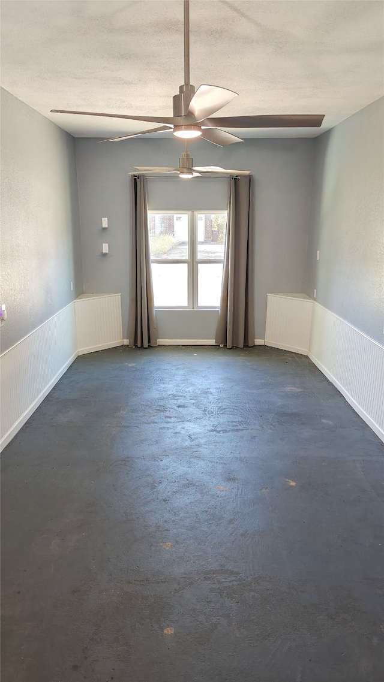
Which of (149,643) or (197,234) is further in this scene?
(197,234)

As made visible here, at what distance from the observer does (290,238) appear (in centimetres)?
646

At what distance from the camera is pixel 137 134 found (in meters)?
2.65

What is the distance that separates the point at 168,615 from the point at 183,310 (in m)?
4.83

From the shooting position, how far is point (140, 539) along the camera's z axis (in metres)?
2.74

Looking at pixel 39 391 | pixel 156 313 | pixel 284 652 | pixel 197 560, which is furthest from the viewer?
pixel 156 313

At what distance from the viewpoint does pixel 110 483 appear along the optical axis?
3303mm

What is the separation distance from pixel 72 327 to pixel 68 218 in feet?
4.57

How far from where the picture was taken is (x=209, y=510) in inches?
118

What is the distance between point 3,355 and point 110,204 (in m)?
3.33

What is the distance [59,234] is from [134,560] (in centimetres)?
396

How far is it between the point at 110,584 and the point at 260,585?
0.79 m

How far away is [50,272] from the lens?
503 cm

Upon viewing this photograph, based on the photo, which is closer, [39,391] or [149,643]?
[149,643]

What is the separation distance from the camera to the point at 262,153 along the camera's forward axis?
20.3 feet

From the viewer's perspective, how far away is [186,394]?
4914 millimetres

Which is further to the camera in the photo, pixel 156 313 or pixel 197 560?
pixel 156 313

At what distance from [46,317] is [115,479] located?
2.21 m

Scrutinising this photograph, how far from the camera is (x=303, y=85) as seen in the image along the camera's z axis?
3646 millimetres

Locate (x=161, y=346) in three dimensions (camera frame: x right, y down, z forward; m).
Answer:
(-0.45, 0.08, 6.77)

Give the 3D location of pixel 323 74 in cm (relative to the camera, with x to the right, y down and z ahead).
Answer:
(96, -195, 334)

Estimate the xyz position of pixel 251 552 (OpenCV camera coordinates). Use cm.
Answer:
(34, 123, 264)

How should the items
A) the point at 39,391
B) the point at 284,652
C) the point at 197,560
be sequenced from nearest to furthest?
1. the point at 284,652
2. the point at 197,560
3. the point at 39,391
